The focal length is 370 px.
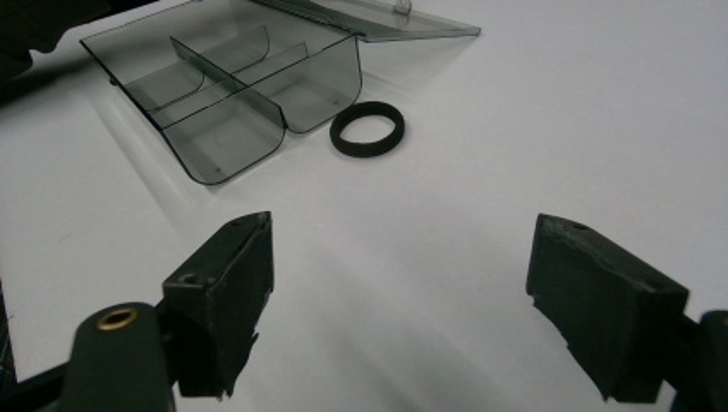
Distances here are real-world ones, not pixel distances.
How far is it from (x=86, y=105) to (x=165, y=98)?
79 millimetres

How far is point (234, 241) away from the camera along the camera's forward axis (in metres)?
0.08

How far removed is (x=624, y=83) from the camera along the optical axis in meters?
0.22

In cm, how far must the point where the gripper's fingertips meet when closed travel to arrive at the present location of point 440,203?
7.3

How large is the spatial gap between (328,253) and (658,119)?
0.615 feet

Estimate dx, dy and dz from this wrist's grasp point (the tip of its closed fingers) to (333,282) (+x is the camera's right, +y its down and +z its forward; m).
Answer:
(-0.021, 0.026, 0.046)

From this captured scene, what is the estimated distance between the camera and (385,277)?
156 millimetres

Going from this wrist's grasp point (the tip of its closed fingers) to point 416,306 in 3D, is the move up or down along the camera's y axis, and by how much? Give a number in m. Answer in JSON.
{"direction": "down", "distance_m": 0.033}

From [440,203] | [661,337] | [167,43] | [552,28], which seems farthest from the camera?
[167,43]

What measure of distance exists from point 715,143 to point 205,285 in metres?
0.23

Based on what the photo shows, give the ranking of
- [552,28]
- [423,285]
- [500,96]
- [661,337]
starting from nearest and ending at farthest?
[661,337]
[423,285]
[500,96]
[552,28]

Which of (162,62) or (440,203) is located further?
(162,62)

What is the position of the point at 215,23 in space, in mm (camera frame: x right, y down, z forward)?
(-132, -163, 331)

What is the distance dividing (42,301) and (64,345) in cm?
3.4

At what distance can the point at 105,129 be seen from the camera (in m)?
0.28

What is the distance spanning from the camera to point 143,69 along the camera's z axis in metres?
0.31

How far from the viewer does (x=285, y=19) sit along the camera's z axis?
0.27m

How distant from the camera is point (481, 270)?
0.497 ft

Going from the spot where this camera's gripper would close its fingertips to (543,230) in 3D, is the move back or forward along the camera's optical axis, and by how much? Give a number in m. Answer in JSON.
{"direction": "back", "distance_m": 0.022}

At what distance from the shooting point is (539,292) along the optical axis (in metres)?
0.09

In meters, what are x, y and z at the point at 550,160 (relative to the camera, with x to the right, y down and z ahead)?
(0.095, -0.023, 0.188)

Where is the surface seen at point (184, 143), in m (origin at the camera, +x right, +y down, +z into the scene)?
(-0.089, -0.031, 0.185)

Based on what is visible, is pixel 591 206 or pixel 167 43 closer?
pixel 591 206

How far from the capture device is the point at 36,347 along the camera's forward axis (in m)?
0.16

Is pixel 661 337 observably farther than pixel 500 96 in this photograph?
No

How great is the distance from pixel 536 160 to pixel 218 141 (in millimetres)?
165

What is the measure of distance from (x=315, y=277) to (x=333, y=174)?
66 mm
